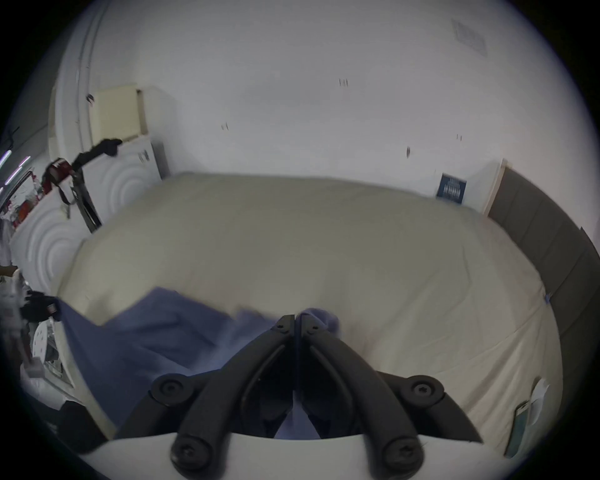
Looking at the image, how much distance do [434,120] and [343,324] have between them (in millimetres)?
943

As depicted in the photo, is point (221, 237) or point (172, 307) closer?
point (172, 307)

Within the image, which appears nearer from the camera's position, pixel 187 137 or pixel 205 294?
pixel 205 294

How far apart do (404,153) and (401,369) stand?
0.873m

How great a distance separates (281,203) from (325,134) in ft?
1.481

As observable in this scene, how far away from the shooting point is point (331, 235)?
458 millimetres

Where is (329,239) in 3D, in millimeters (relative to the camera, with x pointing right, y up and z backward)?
(73, 2, -444)

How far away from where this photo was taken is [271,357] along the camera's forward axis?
0.067 m

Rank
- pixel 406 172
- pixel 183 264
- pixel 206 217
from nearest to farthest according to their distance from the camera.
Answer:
pixel 183 264
pixel 206 217
pixel 406 172

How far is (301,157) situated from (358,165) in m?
0.295

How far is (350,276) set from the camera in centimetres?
35.3

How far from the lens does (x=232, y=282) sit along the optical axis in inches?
13.38

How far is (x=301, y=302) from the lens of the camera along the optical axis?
1.014 ft

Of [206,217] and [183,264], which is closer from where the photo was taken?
[183,264]

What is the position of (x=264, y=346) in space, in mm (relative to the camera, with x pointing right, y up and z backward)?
(-16, -49, -72)

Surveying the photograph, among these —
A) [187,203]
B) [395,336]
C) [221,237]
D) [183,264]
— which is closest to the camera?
[395,336]

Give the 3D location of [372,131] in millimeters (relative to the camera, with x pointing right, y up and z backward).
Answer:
(335, 510, -684)

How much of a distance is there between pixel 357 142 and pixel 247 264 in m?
0.743

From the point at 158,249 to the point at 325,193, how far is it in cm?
60.5

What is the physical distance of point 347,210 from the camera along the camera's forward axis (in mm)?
566

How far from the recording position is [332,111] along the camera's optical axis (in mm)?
674

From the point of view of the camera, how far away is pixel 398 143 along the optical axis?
2.235 feet

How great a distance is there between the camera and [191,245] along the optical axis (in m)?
0.428
